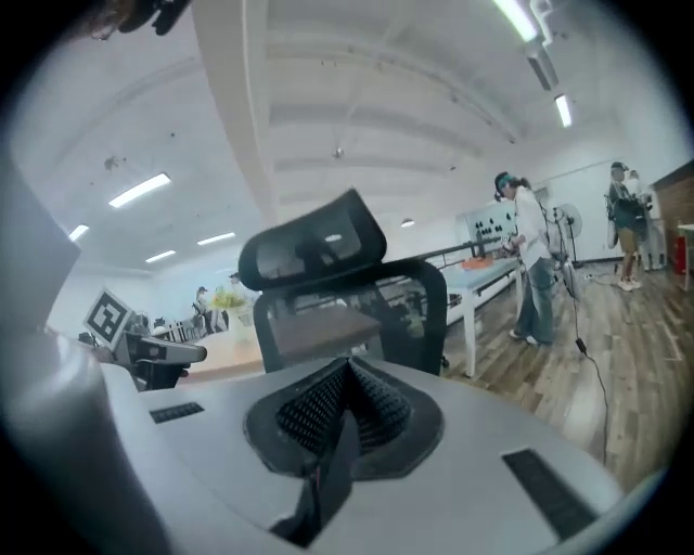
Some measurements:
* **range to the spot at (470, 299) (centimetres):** 97.5
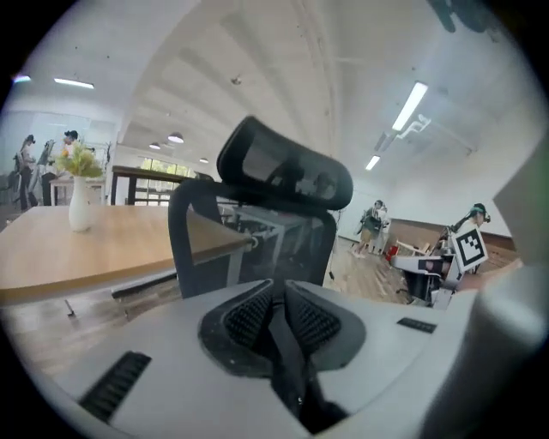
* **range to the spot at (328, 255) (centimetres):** 47.0
